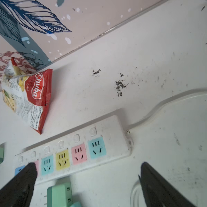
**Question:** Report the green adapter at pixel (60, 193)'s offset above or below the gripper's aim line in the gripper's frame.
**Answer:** 6.8 inches down.

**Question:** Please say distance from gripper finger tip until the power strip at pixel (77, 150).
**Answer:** 6.6 inches.

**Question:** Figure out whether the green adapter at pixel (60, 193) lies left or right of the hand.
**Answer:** Left.

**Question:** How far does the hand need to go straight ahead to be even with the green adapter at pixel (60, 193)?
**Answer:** 2.7 inches.

